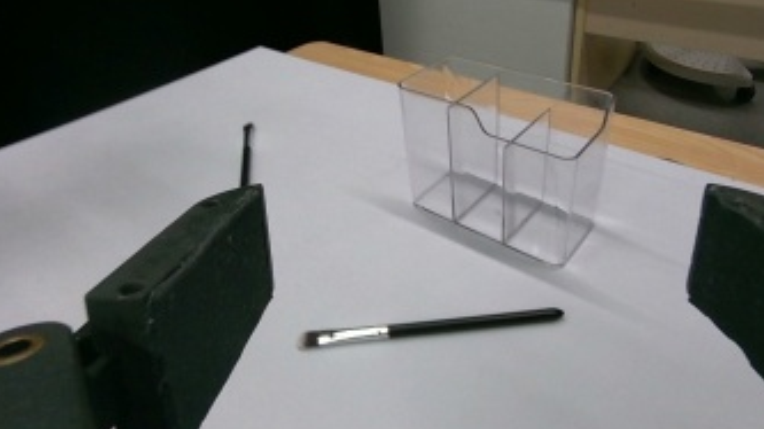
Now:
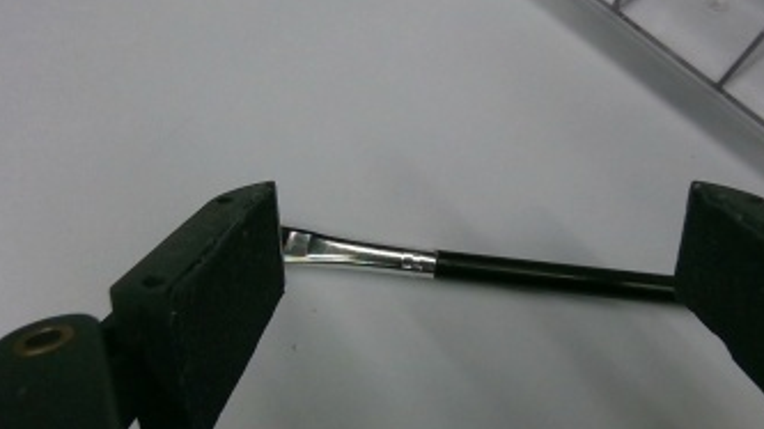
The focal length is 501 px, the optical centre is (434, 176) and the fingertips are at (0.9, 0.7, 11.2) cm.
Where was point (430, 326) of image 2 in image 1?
[390, 363]
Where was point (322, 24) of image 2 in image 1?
[318, 249]
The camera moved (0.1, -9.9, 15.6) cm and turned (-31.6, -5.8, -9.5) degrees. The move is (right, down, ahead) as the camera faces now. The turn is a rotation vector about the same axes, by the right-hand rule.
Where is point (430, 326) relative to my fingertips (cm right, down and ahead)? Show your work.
In image 1: (390, 363)
Lens distortion: small
Without the rotation = (390, 363) rotated by (31.6, 5.8, 9.5) degrees = (437, 73)
Disparity in y = 73 - 326 = -253 px
Pixels from centre = 73 - 176 = -103 px
Depth = (focal length * move down - pixels from centre * move ahead) / disparity = (501 * (-9.9) - (-103) * 15.6) / (-253) = (-4959.9 - (-1606.8)) / (-253) = -3353.1 / (-253) = 13.3 cm
Right of the camera = (x - centre x) * depth / focal length = (430 - 434) * 13.3 / 501 = -0.1 cm
Down from the camera = (y - centre y) * depth / focal length = (326 - 176) * 13.3 / 501 = 4.0 cm
Offset = (right, down, depth) - fingertips = (-0.1, 4.0, 13.3) - (0.9, 0.7, 11.2) = (-1.0, 3.3, 2.1) cm
Between the fingers? no
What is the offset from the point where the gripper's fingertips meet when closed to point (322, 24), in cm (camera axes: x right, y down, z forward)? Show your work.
In image 1: (318, 249)
Lens distortion: small
Without the rotation = (318, 249) rotated by (31.6, 5.8, 9.5) degrees = (377, -56)
Disparity in y = -56 - 24 = -80 px
Pixels from centre = -56 - 176 = -232 px
Depth = (focal length * move down - pixels from centre * move ahead) / disparity = (501 * (-9.9) - (-232) * 15.6) / (-80) = (-4959.9 - (-3619.2)) / (-80) = -1340.7 / (-80) = 16.8 cm
Right of the camera = (x - centre x) * depth / focal length = (322 - 434) * 16.8 / 501 = -3.8 cm
Down from the camera = (y - centre y) * depth / focal length = (24 - 176) * 16.8 / 501 = -5.1 cm
Offset = (right, down, depth) - fingertips = (-3.8, -5.1, 16.8) - (0.9, 0.7, 11.2) = (-4.7, -5.8, 5.6) cm
Between the fingers? no
